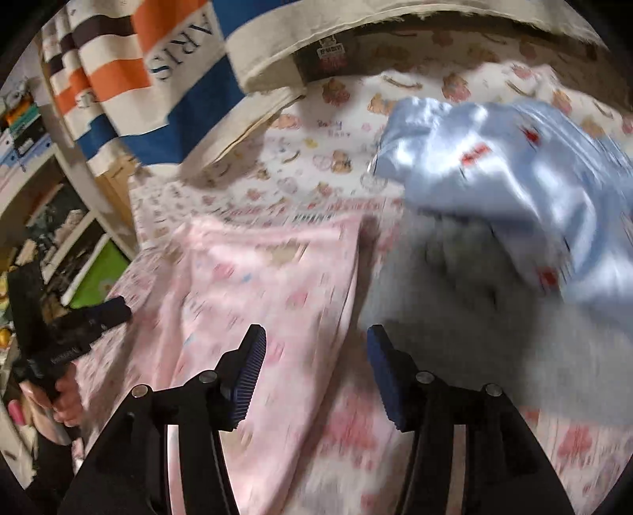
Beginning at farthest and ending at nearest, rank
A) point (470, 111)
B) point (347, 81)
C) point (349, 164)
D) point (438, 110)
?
point (349, 164), point (347, 81), point (438, 110), point (470, 111)

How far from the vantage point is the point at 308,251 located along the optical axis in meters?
0.222

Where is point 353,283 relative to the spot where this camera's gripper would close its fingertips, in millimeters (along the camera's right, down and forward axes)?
(26, -25, 47)

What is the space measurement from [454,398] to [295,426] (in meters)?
0.105

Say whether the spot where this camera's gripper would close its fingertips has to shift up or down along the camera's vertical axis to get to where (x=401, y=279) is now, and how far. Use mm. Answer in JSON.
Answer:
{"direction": "up", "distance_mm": 28}

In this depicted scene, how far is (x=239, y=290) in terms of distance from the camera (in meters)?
0.238

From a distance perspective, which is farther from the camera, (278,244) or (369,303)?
(278,244)

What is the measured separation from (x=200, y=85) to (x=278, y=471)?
14.46 inches

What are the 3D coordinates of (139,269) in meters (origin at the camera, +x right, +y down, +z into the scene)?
(-0.356, 0.005, 0.394)

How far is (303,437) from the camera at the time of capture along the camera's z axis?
0.127 meters

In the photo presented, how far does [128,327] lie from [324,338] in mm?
304

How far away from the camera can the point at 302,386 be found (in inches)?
5.84

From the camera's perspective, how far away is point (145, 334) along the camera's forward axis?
0.250 metres

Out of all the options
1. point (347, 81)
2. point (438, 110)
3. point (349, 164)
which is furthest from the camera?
point (349, 164)

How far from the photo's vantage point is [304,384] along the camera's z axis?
0.149 metres

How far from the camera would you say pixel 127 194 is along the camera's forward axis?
2.973 ft

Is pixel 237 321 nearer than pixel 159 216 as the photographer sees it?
Yes

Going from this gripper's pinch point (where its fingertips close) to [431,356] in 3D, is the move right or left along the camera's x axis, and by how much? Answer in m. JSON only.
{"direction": "right", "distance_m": 0.062}

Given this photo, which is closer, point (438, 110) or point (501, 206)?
point (501, 206)

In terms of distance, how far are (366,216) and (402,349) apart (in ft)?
0.562

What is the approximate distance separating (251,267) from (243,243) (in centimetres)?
4.6

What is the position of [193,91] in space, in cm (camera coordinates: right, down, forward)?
(-14.3, -20.2, 19.9)

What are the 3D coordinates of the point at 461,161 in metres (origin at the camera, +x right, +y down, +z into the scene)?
(0.069, -0.050, 0.093)

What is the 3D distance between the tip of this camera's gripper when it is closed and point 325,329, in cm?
3.9

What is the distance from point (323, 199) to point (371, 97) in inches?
5.83

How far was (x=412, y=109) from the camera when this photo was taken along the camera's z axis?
13.6 centimetres

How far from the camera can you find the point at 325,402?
0.149m
